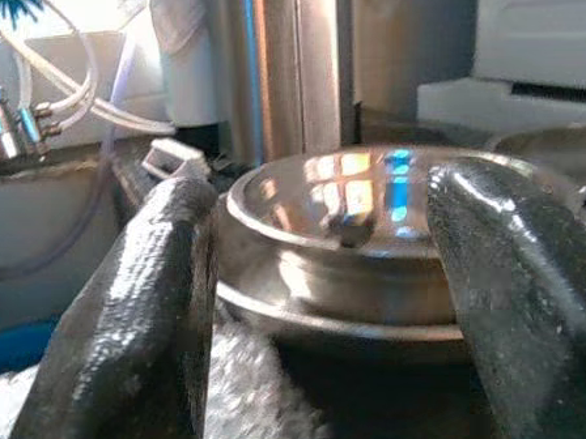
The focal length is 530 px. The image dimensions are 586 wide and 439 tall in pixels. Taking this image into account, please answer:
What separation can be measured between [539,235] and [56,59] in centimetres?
58.4

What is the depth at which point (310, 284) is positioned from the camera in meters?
0.211

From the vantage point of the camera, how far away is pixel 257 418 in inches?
5.94

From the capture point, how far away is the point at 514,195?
0.248 feet

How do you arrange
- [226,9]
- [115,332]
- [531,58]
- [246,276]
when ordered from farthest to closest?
[531,58] > [226,9] > [246,276] > [115,332]

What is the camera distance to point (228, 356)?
0.168 metres

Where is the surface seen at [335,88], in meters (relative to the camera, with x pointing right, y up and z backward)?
(0.033, 0.105, -0.417)

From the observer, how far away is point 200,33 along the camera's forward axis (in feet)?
1.521

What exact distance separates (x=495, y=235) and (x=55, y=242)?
54.7cm

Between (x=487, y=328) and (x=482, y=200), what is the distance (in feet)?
0.061

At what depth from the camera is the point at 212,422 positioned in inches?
5.67

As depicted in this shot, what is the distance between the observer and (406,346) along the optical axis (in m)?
0.178

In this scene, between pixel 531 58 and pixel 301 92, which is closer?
pixel 301 92

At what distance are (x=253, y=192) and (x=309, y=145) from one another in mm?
175

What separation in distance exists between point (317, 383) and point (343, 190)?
0.115 meters

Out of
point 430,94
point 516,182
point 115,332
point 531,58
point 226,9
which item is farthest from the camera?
point 430,94

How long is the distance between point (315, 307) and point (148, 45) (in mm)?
444

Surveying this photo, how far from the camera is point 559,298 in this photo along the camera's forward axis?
0.063m

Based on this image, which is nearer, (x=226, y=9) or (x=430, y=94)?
(x=226, y=9)

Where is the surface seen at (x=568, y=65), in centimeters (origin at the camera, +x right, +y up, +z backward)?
(25.0, 14.1, -49.0)

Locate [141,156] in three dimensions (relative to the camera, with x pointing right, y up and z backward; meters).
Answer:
(-0.151, 0.064, -0.516)

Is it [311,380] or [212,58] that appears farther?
[212,58]

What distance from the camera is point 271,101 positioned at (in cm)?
40.4
